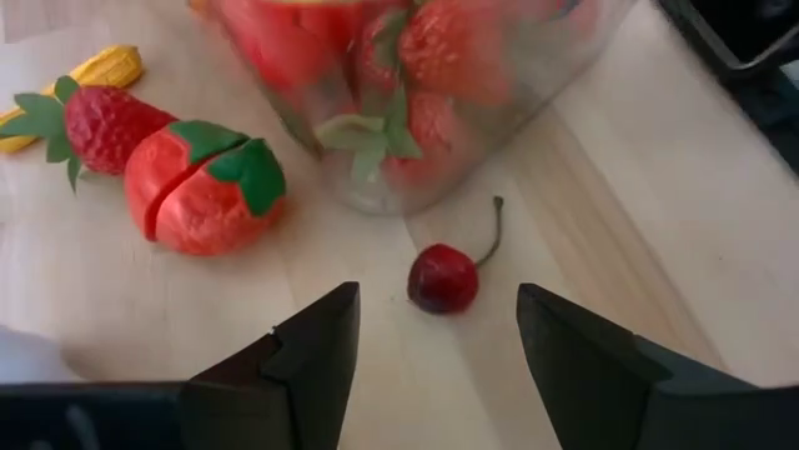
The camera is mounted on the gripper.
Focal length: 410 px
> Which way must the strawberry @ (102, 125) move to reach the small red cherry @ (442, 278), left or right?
right
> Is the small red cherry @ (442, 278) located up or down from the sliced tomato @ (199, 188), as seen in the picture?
down
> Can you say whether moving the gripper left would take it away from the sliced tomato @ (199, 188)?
no
